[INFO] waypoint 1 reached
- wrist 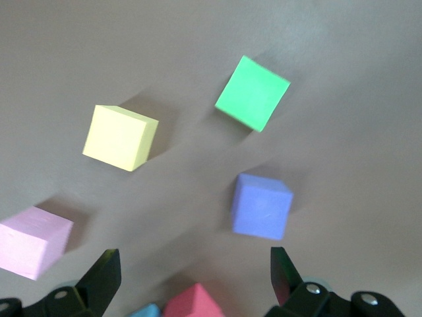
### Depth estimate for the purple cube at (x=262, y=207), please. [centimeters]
30.0

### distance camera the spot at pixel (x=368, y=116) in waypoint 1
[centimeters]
33.6

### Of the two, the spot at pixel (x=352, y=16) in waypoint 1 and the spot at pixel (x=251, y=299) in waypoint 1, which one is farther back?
spot at pixel (x=251, y=299) in waypoint 1

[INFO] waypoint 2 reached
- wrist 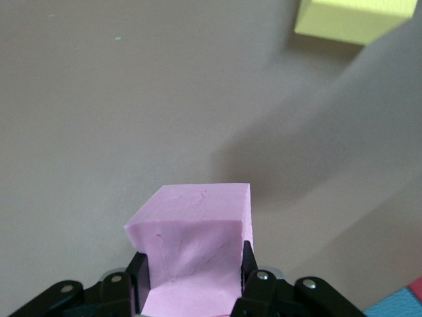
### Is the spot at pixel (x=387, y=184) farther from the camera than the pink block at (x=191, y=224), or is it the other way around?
spot at pixel (x=387, y=184)

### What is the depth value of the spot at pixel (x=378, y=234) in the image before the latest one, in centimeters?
36.4

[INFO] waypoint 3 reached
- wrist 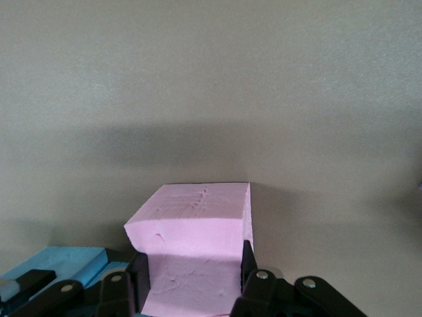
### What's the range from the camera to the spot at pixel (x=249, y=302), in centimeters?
8.9

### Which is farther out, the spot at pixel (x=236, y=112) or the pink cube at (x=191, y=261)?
spot at pixel (x=236, y=112)

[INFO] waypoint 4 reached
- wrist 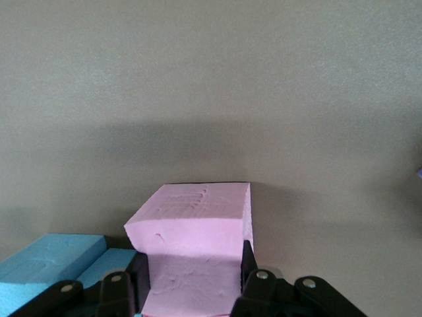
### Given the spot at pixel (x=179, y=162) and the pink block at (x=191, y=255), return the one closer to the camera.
pink block at (x=191, y=255)

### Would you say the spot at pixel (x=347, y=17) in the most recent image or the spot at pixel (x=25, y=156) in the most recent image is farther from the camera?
spot at pixel (x=25, y=156) in the most recent image

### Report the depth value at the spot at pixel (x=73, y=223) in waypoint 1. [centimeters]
37.7

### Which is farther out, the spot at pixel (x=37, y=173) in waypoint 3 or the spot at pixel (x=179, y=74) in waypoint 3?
spot at pixel (x=37, y=173) in waypoint 3

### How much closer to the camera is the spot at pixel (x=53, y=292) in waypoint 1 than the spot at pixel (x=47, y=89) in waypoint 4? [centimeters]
9.4

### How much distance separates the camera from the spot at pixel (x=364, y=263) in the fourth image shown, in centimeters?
17.7

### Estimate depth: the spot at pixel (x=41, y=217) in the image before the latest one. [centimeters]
22.3

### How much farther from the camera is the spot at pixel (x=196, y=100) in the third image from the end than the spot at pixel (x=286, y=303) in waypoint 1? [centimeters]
14.7

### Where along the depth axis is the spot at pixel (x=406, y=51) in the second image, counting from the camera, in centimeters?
20.7

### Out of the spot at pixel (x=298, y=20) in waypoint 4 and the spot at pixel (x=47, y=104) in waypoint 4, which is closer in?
spot at pixel (x=298, y=20) in waypoint 4

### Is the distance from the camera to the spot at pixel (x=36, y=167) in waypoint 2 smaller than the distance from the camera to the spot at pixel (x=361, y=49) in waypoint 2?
No.

